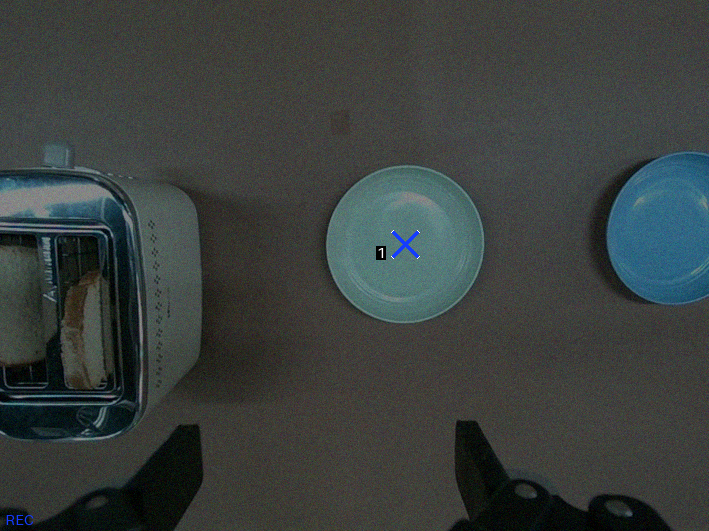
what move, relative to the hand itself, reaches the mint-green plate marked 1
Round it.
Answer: Reaching the mint-green plate marked 1 means the fingers travel 7 cm right, 6 cm up and 40 cm forward.
